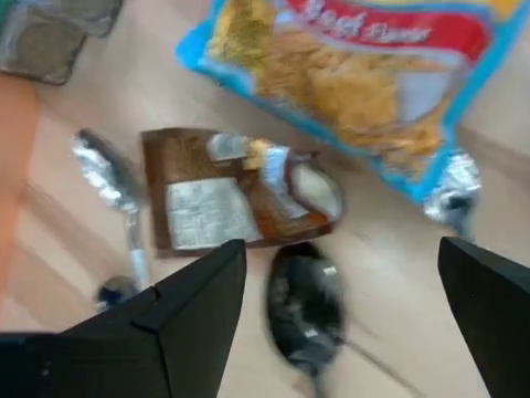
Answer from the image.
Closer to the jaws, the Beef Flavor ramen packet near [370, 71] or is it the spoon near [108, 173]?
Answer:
Beef Flavor ramen packet
